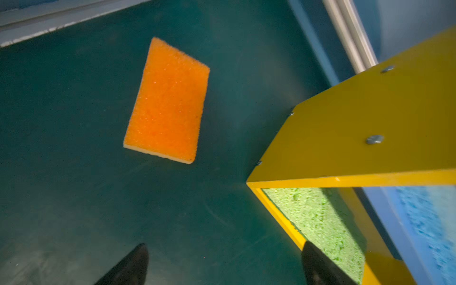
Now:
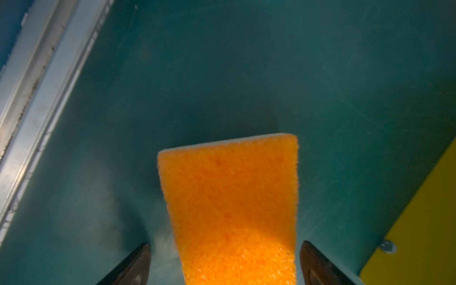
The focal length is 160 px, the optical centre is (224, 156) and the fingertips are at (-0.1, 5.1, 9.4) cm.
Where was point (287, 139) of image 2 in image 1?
[204, 67]
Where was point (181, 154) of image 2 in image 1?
[162, 45]
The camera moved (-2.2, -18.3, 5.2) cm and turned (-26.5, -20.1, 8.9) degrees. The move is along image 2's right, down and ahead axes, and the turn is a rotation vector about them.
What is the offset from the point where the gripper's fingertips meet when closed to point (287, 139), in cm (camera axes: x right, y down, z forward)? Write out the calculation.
In image 1: (204, 67)
Lens distortion: small, but non-square pixels can throw off triangulation
Estimated depth ≈ 8.0 cm
Right of the camera = (x − centre x) × depth ÷ focal length = (287 − 224) × 8.0 ÷ 160 = 3.1 cm
Down from the camera = (y − centre y) × depth ÷ focal length = (139 − 156) × 8.0 ÷ 160 = -0.8 cm
From the fingertips = (right, down, depth) − fingertips = (3.1, -0.8, 8.0) − (-0.1, 5.1, 9.4) = (3.2, -5.9, -1.4) cm
Between the fingers? no
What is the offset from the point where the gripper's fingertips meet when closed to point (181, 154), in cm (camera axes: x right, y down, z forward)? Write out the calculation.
In image 1: (162, 45)
Lens distortion: small, but non-square pixels can throw off triangulation
Estimated depth ≈ 7.4 cm
Right of the camera = (x − centre x) × depth ÷ focal length = (181 − 224) × 7.4 ÷ 160 = -2.0 cm
Down from the camera = (y − centre y) × depth ÷ focal length = (154 − 156) × 7.4 ÷ 160 = -0.1 cm
From the fingertips = (right, down, depth) − fingertips = (-2.0, -0.1, 7.4) − (-0.1, 5.1, 9.4) = (-1.9, -5.2, -2.0) cm
Between the fingers? no
